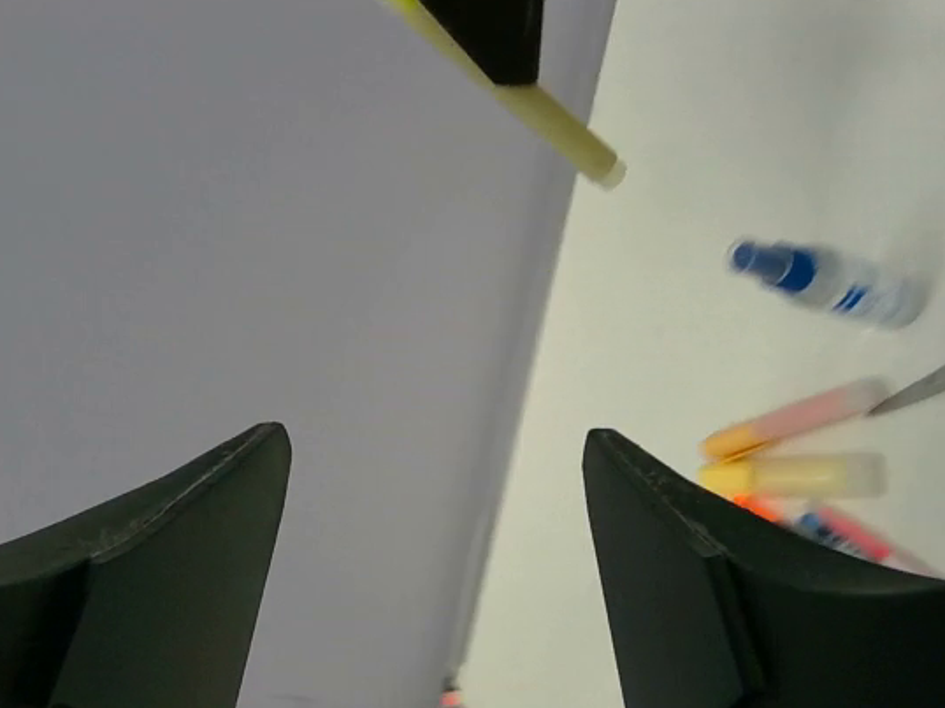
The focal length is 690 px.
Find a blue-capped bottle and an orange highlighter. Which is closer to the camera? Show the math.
Blue-capped bottle: at (815, 274), depth: about 32.8 cm
Orange highlighter: at (847, 401), depth: about 39.2 cm
Depths: 32.8 < 39.2
Closer: blue-capped bottle
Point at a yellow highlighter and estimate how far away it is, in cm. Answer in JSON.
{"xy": [540, 111], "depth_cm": 19.7}
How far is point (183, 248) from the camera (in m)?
0.531
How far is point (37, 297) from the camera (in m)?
0.491
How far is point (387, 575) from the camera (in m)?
0.684
